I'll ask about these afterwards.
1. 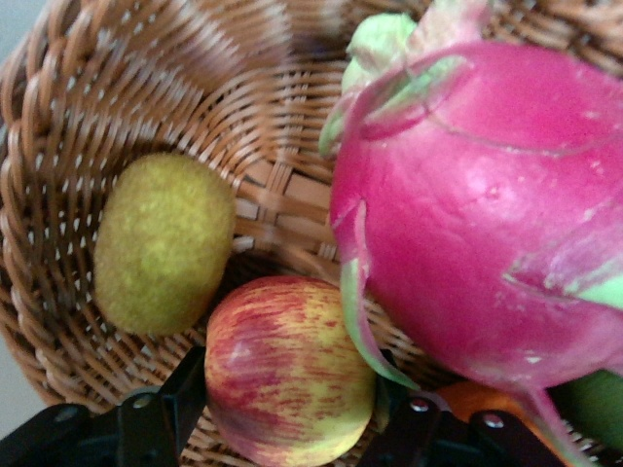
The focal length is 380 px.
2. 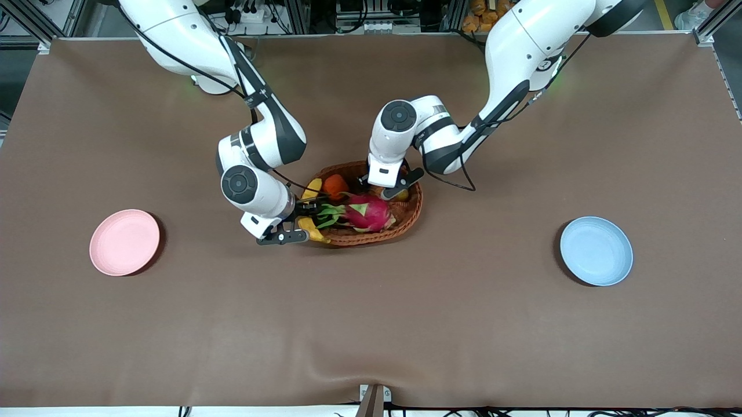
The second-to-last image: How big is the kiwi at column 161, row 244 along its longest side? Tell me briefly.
At its longest, the kiwi at column 161, row 244 measures roughly 0.065 meters.
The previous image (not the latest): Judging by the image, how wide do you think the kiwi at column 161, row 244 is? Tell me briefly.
In reality, the kiwi at column 161, row 244 is 0.044 meters wide.
